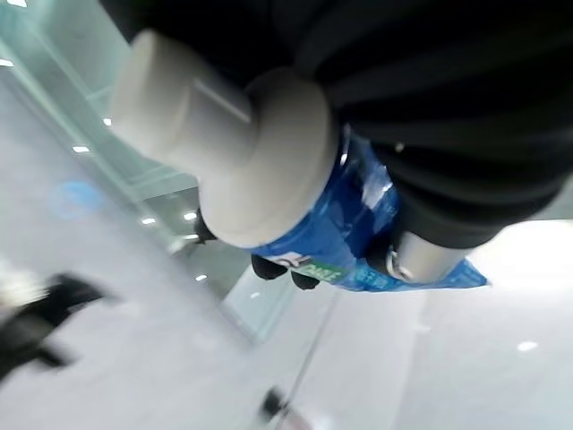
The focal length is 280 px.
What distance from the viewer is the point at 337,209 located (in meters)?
0.095

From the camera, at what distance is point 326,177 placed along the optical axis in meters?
0.080

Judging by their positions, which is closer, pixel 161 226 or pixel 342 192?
pixel 342 192

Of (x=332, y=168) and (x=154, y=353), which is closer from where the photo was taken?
(x=332, y=168)

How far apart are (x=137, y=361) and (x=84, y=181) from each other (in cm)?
31.0

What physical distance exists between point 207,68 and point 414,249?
0.258 ft

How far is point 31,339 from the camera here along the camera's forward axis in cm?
29.8

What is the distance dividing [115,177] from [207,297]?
0.959 feet

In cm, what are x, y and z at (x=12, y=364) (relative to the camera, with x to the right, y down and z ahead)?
(-28.4, 13.3, 28.0)

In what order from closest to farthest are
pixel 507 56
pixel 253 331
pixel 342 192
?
pixel 507 56, pixel 342 192, pixel 253 331

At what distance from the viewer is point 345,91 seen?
5.9cm

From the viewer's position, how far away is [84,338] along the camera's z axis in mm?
420

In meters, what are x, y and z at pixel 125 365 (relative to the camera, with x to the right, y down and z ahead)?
(-0.278, 0.223, 0.469)

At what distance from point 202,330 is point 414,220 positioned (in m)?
0.599

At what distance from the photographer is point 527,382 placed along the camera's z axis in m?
0.668

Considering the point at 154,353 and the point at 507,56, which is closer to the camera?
the point at 507,56

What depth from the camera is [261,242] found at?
86 mm

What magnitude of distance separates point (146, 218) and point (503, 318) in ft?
3.086

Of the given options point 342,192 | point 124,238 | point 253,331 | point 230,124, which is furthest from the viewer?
point 253,331

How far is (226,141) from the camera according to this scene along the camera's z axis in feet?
0.226

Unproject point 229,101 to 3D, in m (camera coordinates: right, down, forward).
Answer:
(-0.015, -0.031, 0.066)

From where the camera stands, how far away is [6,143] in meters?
0.357

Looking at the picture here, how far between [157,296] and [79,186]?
0.220 meters
